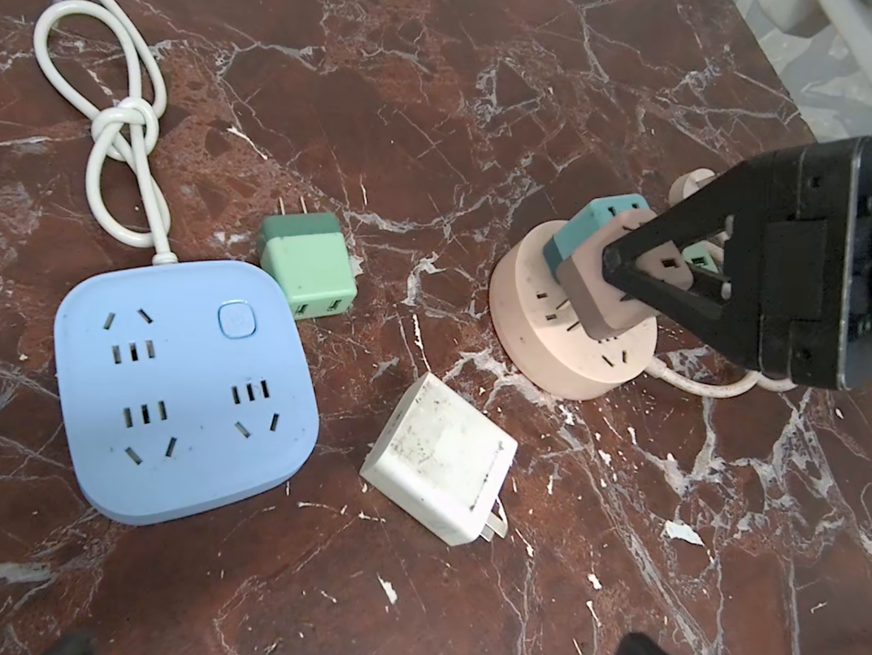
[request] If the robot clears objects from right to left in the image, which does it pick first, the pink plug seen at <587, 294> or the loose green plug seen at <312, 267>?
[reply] the pink plug
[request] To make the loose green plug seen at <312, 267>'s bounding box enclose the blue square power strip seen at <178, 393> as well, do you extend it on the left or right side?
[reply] left
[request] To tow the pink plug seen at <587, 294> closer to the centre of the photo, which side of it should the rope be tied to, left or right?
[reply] left
